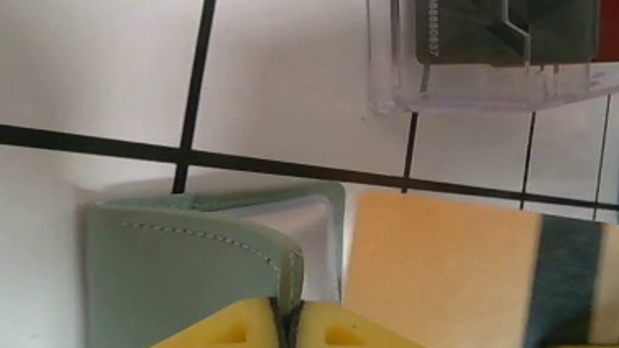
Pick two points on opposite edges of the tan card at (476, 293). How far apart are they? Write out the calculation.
True size ≈ 5.2 cm
Opposite edges: (347, 273), (618, 315)
Size in the image = √((618 − 347)² + (315 − 273)²) = 274 px
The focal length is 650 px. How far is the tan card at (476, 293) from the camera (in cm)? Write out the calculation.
Depth = focal length × true size / size in the image = 650 × 5.2 / 274 = 12.3 cm
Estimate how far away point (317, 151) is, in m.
0.20
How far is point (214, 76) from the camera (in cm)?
16.8
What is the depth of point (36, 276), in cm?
13.8
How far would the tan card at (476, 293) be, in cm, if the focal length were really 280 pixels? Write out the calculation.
Depth = focal length × true size / size in the image = 280 × 5.2 / 274 = 5.3 cm
